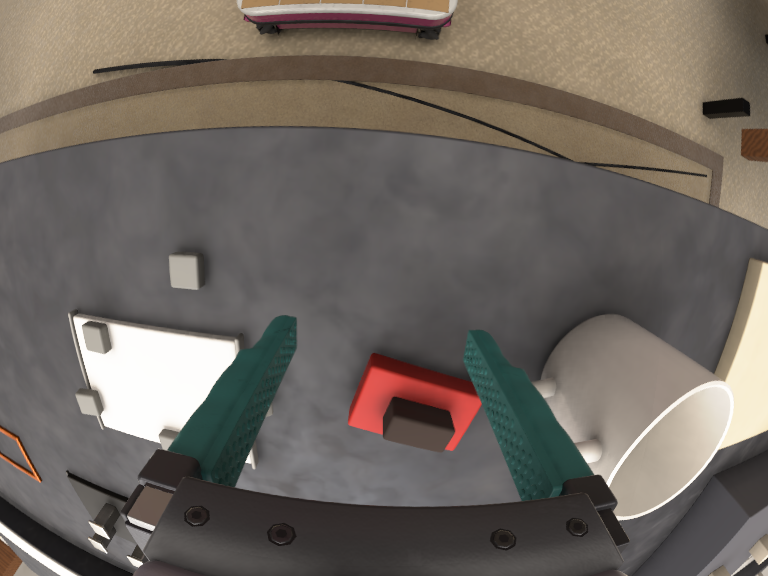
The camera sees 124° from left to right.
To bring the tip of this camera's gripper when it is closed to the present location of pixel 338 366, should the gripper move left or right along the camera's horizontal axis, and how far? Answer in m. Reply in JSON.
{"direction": "left", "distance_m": 0.026}

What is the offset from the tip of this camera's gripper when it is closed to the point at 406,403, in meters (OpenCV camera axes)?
(0.013, 0.038, 0.019)

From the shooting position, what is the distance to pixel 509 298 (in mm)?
193

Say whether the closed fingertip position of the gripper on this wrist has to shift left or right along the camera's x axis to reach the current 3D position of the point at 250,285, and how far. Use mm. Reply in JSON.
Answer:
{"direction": "left", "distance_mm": 74}

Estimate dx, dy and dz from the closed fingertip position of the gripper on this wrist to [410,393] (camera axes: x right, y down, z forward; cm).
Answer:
(1.6, 3.4, 2.3)

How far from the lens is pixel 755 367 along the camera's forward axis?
0.199 metres

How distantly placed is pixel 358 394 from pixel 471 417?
68 millimetres

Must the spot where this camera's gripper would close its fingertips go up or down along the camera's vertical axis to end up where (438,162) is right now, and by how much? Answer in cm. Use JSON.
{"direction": "up", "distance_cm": 8.8}

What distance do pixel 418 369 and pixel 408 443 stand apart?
0.043 metres

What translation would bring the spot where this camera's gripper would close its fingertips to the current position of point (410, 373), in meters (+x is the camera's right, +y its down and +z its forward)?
(0.016, 0.023, 0.025)

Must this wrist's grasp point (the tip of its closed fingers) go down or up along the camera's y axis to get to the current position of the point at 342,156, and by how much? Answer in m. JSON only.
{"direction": "up", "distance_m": 0.091}

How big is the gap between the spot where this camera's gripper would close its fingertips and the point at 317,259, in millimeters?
56

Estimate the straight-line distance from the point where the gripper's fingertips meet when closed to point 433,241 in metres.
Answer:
0.058

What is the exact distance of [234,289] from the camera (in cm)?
19.0

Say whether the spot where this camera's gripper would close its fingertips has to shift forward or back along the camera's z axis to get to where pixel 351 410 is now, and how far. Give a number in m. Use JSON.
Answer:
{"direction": "forward", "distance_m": 0.032}

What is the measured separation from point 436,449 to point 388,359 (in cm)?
5.8

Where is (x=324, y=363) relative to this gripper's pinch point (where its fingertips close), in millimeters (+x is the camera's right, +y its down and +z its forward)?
(-34, 20, 37)

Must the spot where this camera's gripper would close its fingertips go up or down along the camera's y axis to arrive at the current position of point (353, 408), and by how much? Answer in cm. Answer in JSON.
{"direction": "down", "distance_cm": 4.4}

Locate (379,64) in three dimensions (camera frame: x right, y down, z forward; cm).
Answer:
(-1.1, -56.0, 76.7)

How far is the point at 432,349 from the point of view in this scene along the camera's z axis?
0.202 metres
